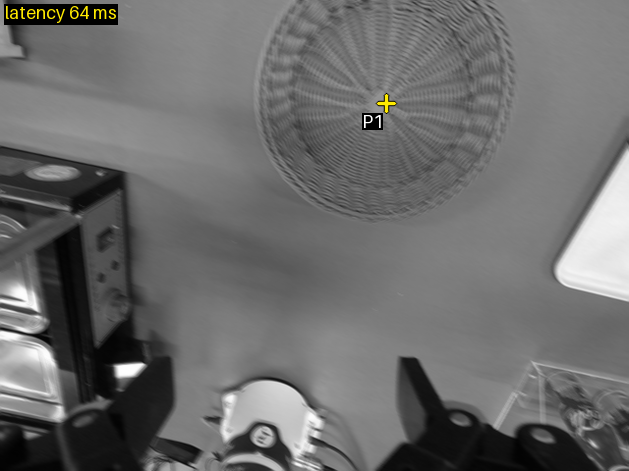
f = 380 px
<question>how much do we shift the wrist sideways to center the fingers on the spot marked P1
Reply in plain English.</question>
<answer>About 100 mm right, I think.</answer>
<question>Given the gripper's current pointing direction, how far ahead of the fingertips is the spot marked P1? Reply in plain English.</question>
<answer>Estimated 338 mm.</answer>
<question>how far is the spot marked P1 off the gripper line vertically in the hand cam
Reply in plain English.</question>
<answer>Shift 168 mm up to line up.</answer>
